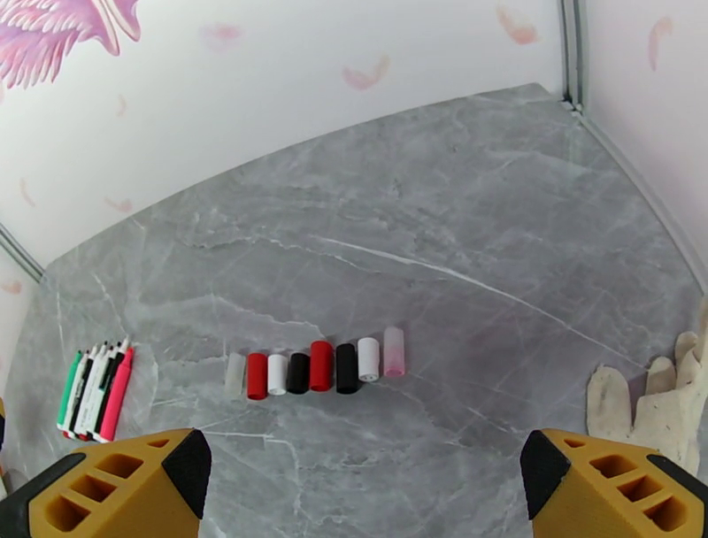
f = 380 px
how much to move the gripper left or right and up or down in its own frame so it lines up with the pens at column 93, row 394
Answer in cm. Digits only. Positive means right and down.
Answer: [-32.2, 19.7]
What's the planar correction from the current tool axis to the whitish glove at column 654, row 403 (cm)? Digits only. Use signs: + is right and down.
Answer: [18.0, 6.4]
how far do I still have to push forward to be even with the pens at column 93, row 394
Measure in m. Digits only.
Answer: 0.172
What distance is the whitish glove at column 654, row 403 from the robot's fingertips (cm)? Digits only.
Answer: 19.8
